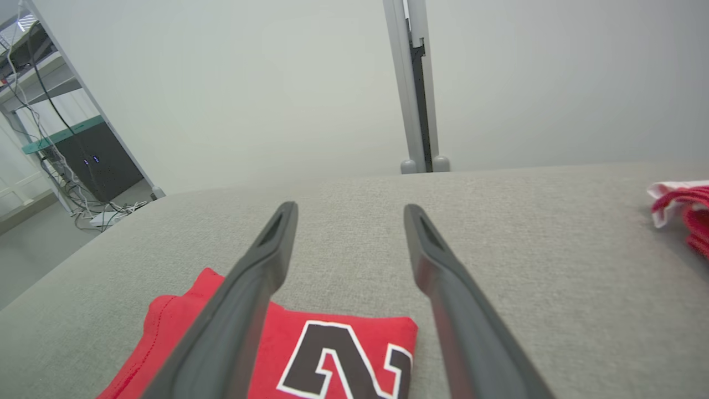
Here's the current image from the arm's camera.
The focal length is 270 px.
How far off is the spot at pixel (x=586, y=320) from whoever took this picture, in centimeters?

16.3 cm

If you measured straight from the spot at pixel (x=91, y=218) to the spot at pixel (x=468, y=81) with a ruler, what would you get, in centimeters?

199.6 cm

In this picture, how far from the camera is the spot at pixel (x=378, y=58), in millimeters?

575 mm

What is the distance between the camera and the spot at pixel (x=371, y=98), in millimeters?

625 mm

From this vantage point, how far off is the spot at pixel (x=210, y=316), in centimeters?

6.1 cm

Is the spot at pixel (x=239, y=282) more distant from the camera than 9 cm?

No

